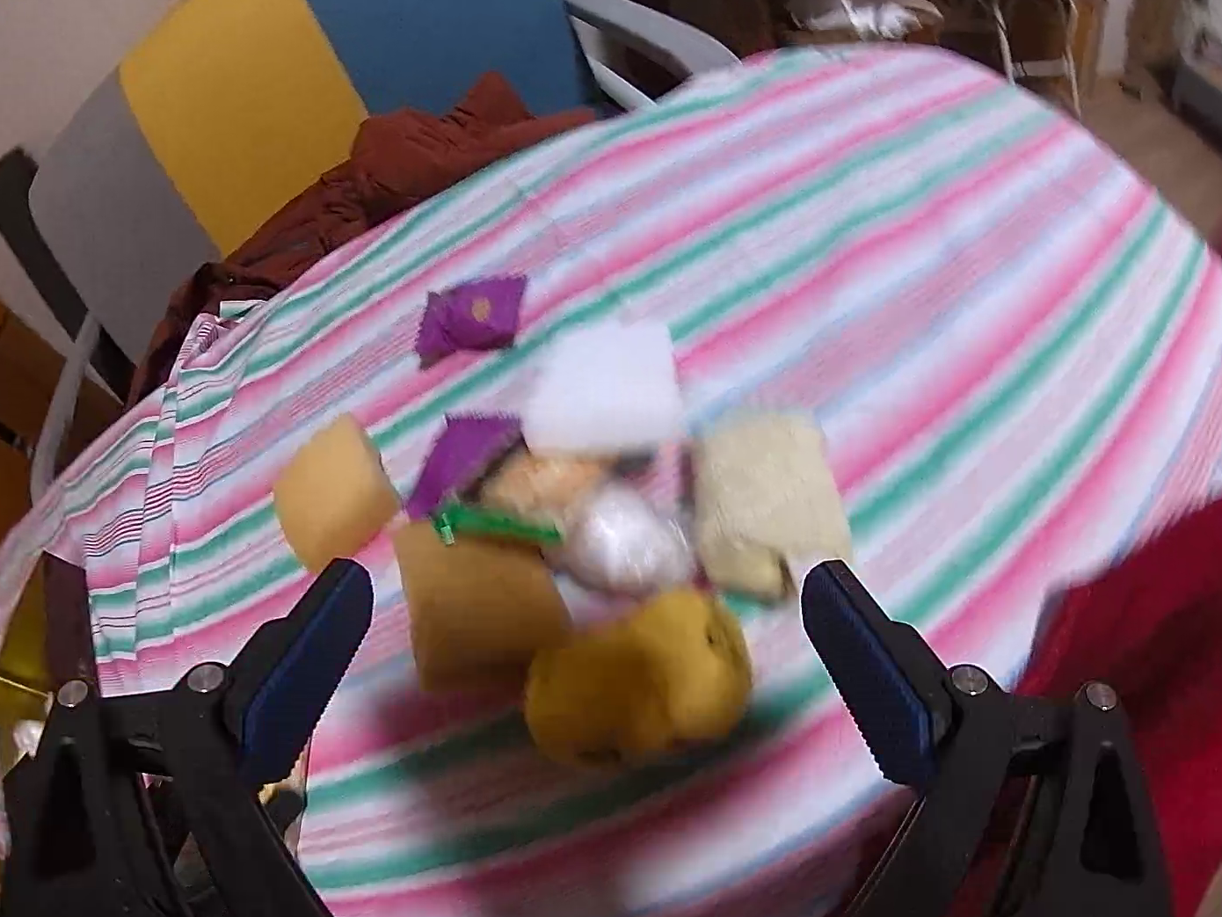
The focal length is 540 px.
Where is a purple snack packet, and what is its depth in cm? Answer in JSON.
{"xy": [473, 440], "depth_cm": 24.7}
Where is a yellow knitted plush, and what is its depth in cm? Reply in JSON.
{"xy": [654, 681], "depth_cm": 14.4}
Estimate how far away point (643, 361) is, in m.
0.218
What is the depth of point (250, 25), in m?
0.576
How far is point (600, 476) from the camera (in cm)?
20.1
